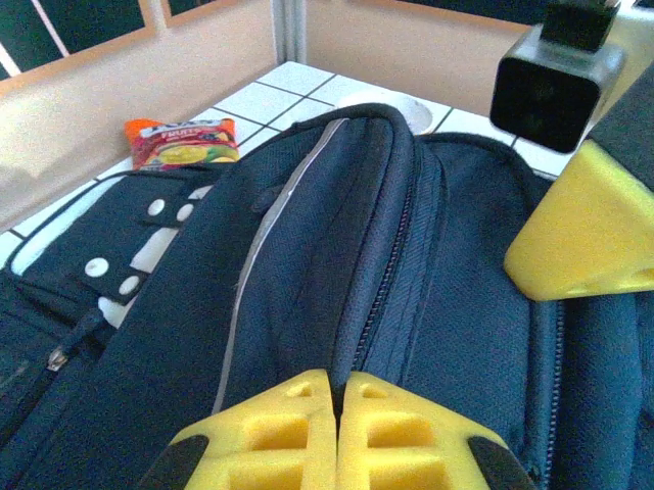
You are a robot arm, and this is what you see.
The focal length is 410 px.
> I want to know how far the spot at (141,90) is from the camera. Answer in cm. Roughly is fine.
51
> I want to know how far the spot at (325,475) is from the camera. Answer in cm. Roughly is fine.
6
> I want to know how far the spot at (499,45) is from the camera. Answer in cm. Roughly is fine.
56
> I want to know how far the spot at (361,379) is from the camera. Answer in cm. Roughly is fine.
9
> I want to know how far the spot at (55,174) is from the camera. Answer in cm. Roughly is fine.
46
